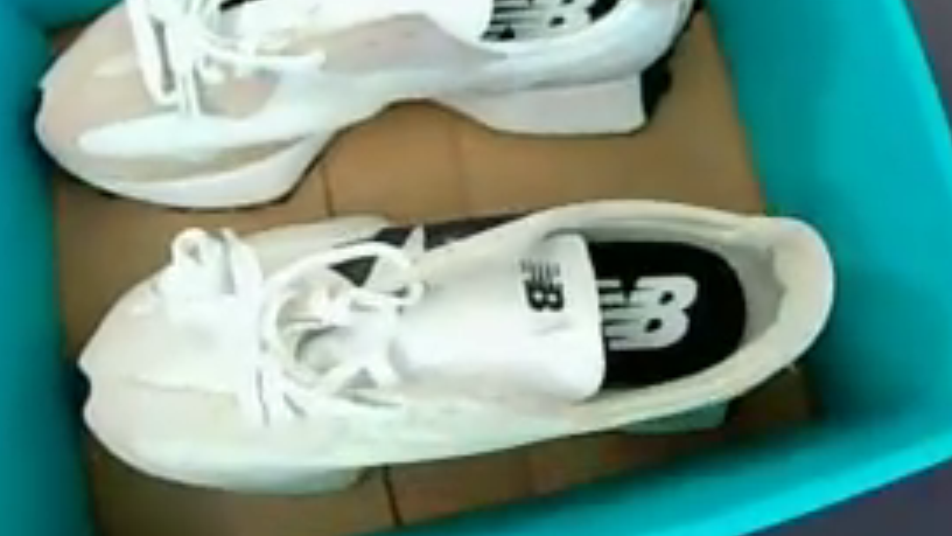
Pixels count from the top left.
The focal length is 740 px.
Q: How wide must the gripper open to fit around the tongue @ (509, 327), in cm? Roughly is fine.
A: About 4 cm, judging by the image.
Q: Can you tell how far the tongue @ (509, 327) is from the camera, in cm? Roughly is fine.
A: Roughly 23 cm.
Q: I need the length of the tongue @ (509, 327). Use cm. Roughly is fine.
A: I'd put the tongue @ (509, 327) at 6 cm.
